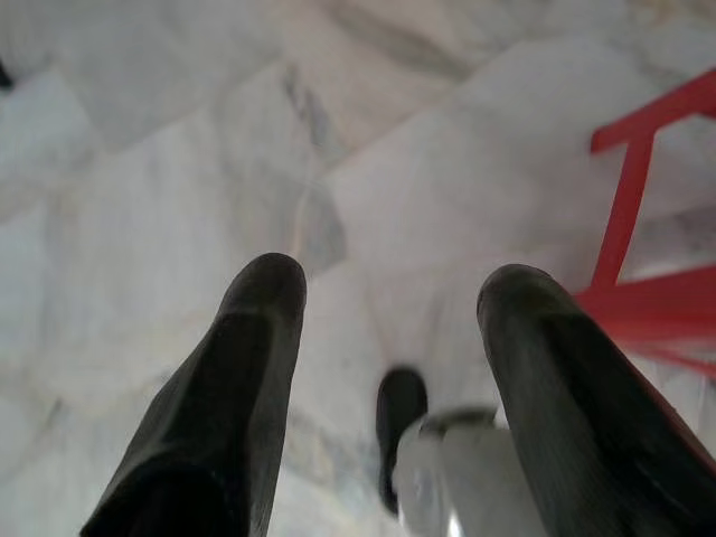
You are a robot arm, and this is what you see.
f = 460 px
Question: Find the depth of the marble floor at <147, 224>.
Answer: Roughly 70.6 centimeters.

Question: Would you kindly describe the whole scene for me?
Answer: The view looks down past two dark gripper fingers at a pale, veined stone floor laid in tiles. A red frame-like object stands at the right side. Near the bottom, between the fingers, there is a shiny pale grey object with a dark, rounded, elongated shape beside it.

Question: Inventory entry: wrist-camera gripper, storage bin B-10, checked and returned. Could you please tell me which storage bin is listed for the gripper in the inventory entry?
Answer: Bin B-10

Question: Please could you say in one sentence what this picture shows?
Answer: It shows two dark gripper fingers above a pale tiled floor, with a red frame-like object on the right and a shiny grey object near the bottom.

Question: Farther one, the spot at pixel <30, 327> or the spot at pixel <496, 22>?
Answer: The spot at pixel <496, 22>.

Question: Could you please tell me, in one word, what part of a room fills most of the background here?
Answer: Floor

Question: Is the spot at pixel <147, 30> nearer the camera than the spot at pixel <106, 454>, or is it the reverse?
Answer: The spot at pixel <106, 454>.

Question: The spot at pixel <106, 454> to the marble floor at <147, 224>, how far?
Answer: Roughly 34.7 centimeters.

